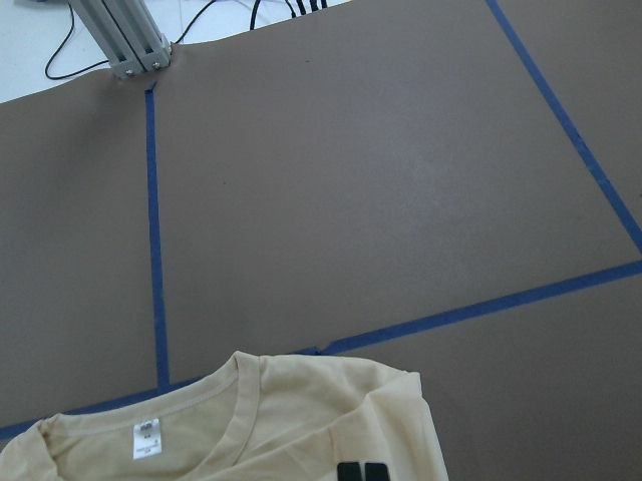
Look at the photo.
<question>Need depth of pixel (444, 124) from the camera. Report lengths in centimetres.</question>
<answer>45 cm</answer>
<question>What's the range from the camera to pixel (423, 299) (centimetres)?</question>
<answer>37 cm</answer>
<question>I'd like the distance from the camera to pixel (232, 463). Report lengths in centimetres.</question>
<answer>33 cm</answer>
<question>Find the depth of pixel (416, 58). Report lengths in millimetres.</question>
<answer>494 mm</answer>
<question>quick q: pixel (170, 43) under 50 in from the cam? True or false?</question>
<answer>True</answer>
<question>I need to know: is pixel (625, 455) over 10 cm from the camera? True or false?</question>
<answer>True</answer>
